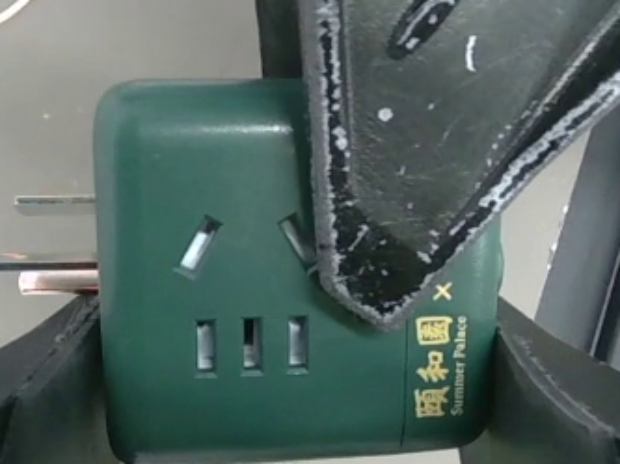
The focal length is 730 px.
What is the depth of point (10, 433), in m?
0.08
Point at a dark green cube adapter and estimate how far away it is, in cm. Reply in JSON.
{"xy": [235, 362], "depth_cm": 10.2}
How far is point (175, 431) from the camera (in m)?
0.10
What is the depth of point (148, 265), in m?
0.10
